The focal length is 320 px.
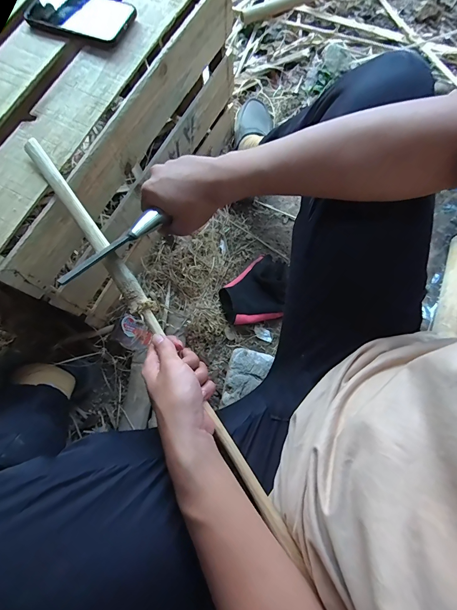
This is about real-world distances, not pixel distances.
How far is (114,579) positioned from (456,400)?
30.5cm

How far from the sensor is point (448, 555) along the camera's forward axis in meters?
0.20

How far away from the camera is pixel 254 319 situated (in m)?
0.68

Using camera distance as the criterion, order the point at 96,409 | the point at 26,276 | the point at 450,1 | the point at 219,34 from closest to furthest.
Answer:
the point at 26,276 → the point at 219,34 → the point at 96,409 → the point at 450,1

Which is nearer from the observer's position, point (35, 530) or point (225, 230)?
point (35, 530)

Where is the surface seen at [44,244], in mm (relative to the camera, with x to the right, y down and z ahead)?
(-248, -82, 424)

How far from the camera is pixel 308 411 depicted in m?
0.34

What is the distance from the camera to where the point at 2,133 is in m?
0.43

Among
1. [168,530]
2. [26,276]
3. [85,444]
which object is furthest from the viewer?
[26,276]

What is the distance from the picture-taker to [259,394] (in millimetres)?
414

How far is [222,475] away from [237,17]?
3.790ft

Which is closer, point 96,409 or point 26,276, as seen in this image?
point 26,276

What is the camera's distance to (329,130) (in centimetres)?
30.5

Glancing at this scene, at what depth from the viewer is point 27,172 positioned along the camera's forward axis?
408 millimetres

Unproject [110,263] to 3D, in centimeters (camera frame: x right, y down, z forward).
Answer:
(-14.0, -4.9, 37.5)

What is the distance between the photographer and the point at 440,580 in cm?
19.1

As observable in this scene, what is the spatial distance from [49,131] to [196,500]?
0.48 meters

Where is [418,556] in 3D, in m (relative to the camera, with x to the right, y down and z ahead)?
(0.122, 0.162, 0.210)

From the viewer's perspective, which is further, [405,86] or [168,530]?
[405,86]

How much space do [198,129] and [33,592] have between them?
27.38 inches

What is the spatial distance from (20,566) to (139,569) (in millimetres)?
102

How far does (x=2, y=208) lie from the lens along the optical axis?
0.40 meters

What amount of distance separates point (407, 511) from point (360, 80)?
1.375 feet
